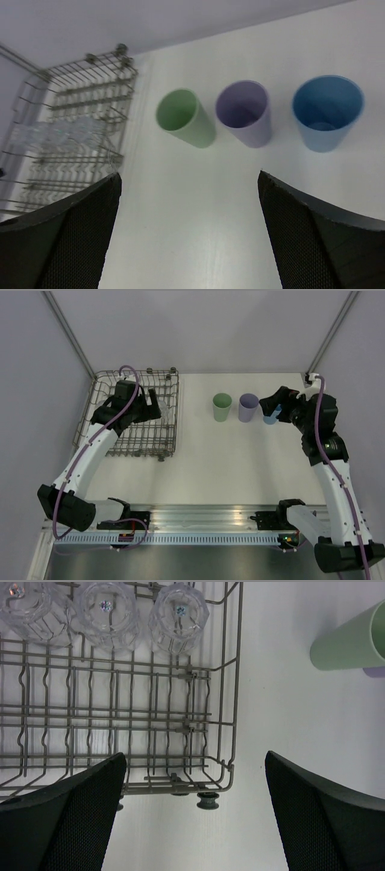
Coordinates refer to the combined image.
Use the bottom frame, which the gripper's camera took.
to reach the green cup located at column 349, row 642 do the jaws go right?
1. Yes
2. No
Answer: 1.
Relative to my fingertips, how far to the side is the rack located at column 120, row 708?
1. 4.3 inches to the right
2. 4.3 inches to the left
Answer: 2.
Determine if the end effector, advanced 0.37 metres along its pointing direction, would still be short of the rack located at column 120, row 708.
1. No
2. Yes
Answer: 1.
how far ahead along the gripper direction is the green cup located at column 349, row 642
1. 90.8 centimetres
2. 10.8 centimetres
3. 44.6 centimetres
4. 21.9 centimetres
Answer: 4.
